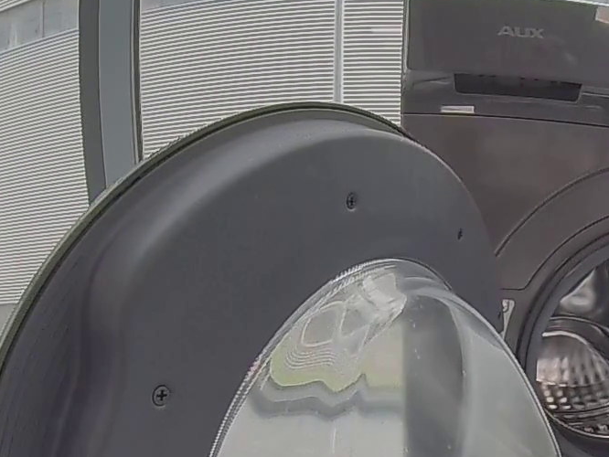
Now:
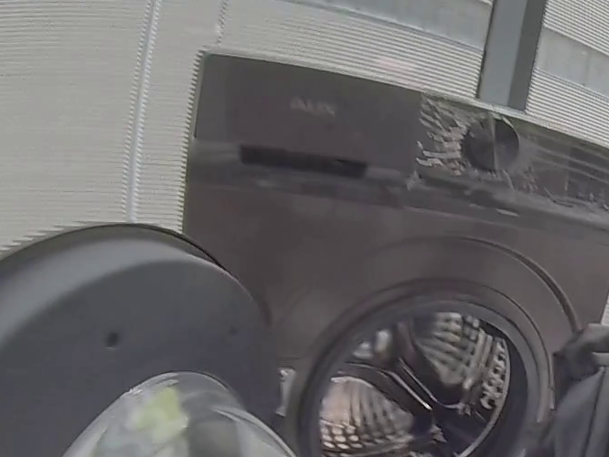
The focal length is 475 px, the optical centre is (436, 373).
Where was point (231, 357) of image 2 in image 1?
[456, 262]
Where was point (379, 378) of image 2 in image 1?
[592, 333]
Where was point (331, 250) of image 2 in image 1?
[549, 176]
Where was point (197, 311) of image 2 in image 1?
[426, 200]
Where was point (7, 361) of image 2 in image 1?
[251, 185]
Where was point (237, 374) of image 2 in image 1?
[460, 279]
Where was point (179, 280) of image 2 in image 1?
[411, 162]
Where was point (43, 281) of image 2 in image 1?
[286, 128]
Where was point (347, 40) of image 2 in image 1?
hidden
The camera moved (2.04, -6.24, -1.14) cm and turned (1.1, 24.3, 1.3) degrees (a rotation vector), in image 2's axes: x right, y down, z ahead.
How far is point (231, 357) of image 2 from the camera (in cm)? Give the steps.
Same point in image 1: (456, 262)
Lens distortion: too large to triangulate
Depth by eye ≈ 33.4 cm
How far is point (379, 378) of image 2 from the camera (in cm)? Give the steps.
Same point in image 1: (592, 333)
Lens distortion: small
Without the rotation = (592, 333) rotated by (-1.1, -24.3, -1.3) degrees = (384, 343)
Disparity in y = 343 - 378 = -35 px
Pixels from centre = 343 - 373 = -30 px
Depth = (focal length * move down - pixels from centre * move ahead) / disparity = (475 * (-6.24) - (-30) * (-1.14)) / (-35) = (-2964 - 34.2) / (-35) = -2998.2 / (-35) = 85.7 cm
